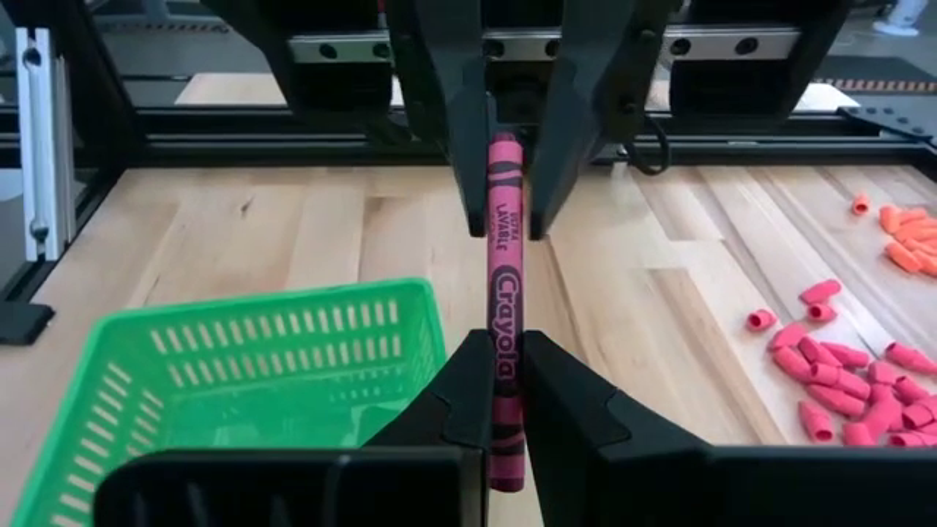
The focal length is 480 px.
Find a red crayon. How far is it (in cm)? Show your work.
Location: (505, 152)
Edges: (504, 133), (507, 491)
Apparent size = sqrt((507 - 504)^2 + (491 - 133)^2) = 358 px
Actual size ≈ 7.9 cm
Distance = focal length * actual size / apparent size = 480 * 7.9 / 358 = 10.6 cm
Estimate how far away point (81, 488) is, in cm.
17.6
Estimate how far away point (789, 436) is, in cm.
25.1
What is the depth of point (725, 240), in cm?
36.7
